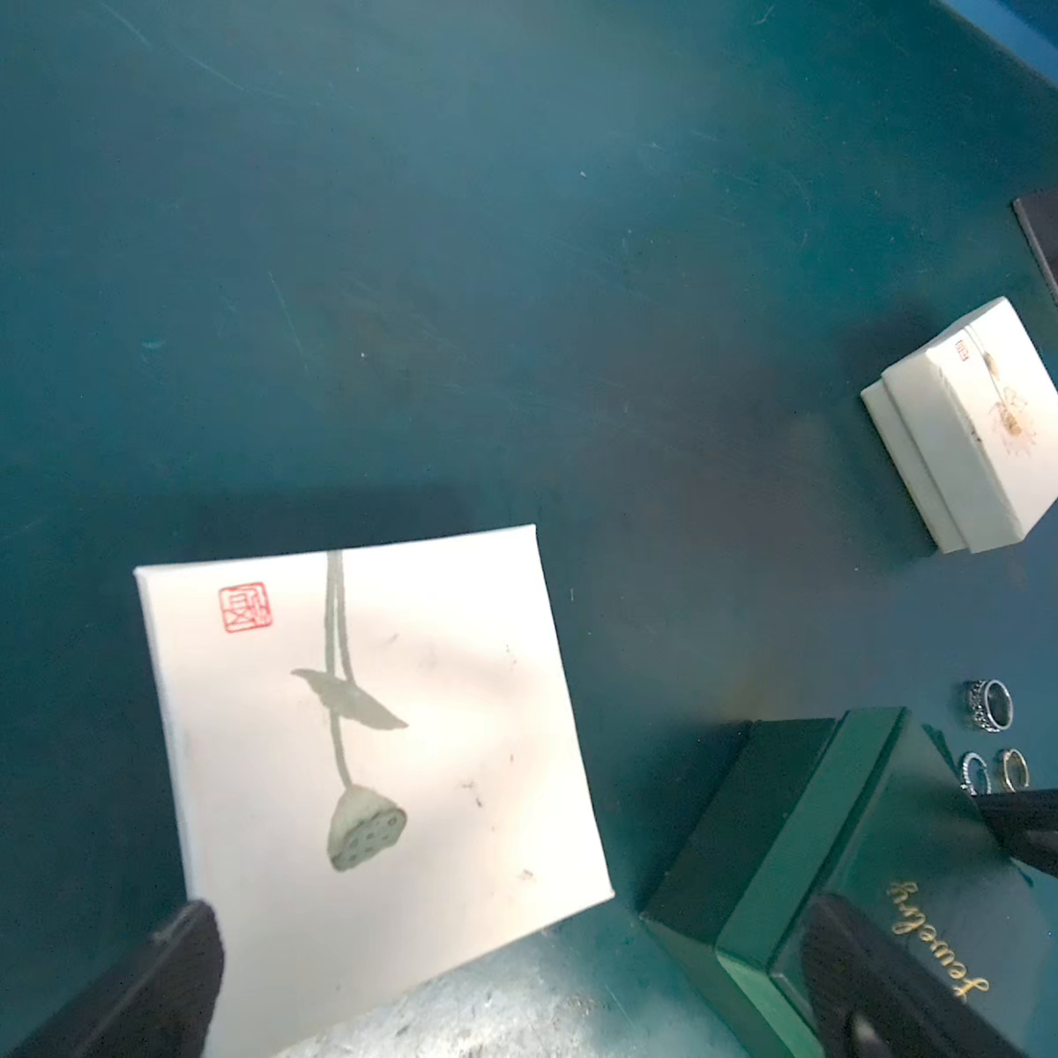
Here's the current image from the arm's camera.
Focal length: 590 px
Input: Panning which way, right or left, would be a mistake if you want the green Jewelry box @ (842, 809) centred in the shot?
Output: left
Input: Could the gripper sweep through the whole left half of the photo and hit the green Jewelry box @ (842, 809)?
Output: no
